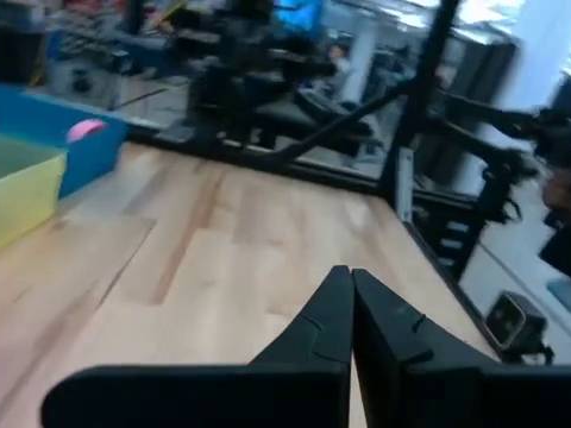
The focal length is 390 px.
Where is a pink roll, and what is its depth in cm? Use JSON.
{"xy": [88, 124], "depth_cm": 51.6}
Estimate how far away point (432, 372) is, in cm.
5.3
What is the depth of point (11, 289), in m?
0.293
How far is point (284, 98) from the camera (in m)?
1.234
